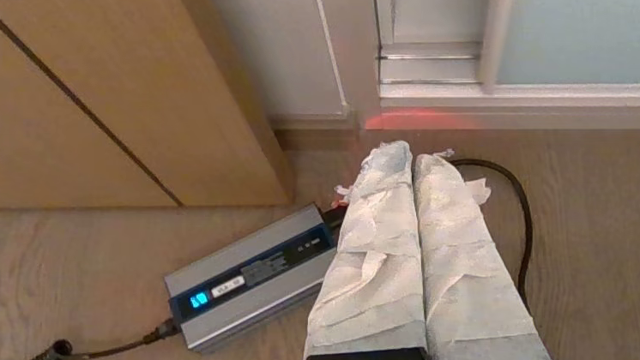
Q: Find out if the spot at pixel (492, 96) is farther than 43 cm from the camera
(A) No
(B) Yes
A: B
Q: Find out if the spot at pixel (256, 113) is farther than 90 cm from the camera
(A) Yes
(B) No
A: B
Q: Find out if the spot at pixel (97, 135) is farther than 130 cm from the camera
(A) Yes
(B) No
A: B
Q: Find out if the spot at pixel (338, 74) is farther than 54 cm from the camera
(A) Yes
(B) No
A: A
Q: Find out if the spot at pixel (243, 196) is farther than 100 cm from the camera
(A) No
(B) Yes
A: A
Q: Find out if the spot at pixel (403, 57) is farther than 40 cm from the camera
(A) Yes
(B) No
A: A
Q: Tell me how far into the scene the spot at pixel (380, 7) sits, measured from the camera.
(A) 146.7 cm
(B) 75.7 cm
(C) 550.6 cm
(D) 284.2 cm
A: B
